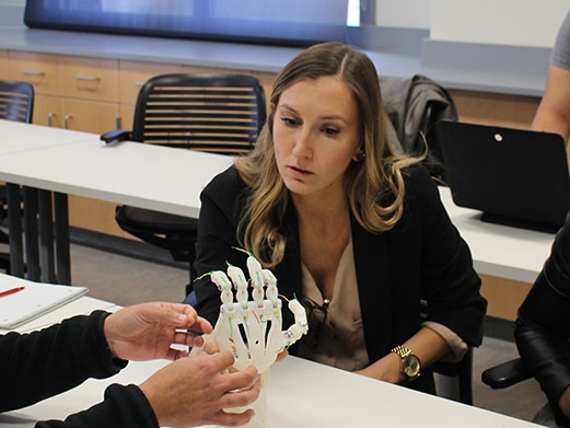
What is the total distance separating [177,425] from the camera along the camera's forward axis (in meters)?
1.23

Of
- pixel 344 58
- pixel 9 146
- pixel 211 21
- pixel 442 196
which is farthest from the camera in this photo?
pixel 211 21

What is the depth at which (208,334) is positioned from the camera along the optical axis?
4.75 ft

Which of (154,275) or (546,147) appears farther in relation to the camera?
(154,275)

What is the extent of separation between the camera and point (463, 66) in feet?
13.4

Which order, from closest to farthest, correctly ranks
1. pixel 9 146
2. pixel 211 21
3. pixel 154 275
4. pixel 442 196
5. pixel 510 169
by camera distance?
pixel 510 169 < pixel 442 196 < pixel 9 146 < pixel 154 275 < pixel 211 21

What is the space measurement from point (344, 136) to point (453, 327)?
17.4 inches

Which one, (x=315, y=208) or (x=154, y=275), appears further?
(x=154, y=275)

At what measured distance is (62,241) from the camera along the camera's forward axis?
3.32m

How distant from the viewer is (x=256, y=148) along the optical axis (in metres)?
1.99

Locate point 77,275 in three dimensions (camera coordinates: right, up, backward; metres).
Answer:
(-0.94, -0.28, -4.33)

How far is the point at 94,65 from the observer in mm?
4699

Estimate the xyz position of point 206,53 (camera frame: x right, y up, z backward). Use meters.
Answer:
(-0.39, 0.79, -4.75)

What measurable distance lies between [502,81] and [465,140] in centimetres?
148

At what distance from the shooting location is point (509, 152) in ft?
7.40

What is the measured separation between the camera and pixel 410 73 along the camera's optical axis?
3.99 metres

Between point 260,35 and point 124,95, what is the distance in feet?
2.71

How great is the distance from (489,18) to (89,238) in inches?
87.0

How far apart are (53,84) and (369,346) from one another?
339 cm

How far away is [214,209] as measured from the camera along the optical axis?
1.89 metres

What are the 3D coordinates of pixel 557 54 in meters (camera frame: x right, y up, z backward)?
(0.83, 0.49, -2.96)

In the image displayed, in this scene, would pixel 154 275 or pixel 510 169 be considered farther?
pixel 154 275

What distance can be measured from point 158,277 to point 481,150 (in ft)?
7.50
